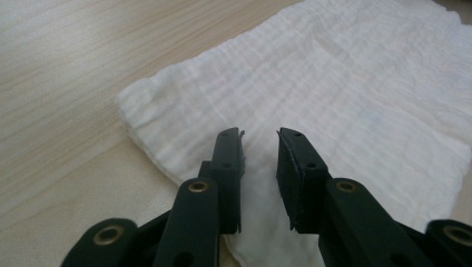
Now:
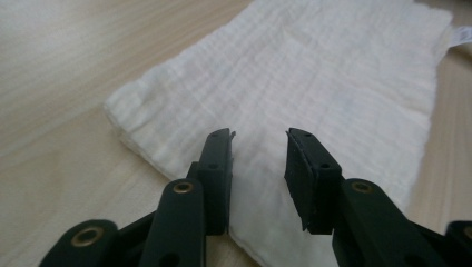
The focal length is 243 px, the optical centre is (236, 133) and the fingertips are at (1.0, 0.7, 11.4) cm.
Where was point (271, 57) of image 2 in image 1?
[296, 64]
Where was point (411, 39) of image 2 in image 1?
[455, 61]
